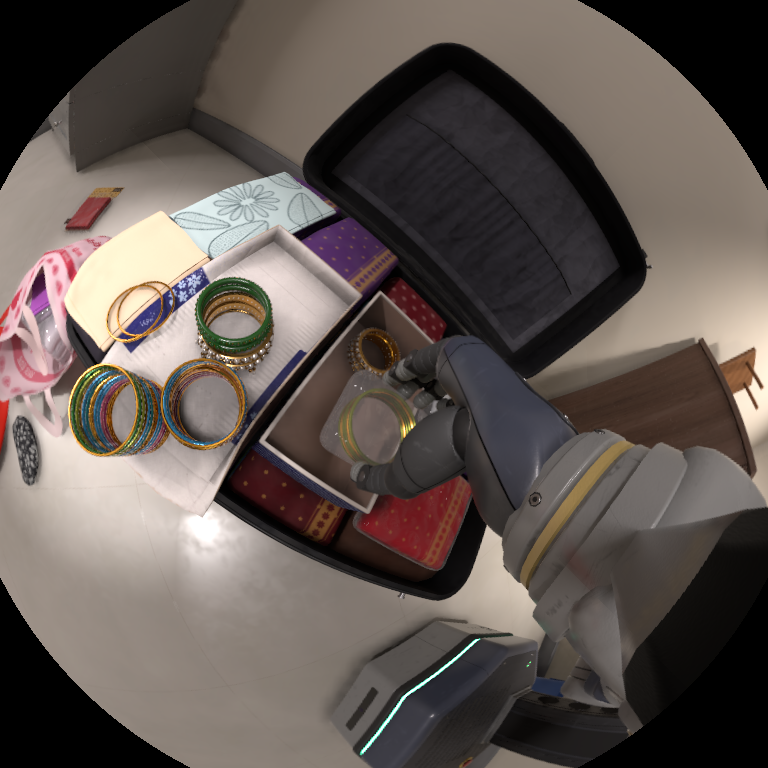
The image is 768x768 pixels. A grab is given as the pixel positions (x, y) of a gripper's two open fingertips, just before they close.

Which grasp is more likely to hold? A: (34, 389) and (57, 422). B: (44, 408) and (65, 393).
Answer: B

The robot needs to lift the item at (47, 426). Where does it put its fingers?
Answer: [[30, 418], [61, 392]]

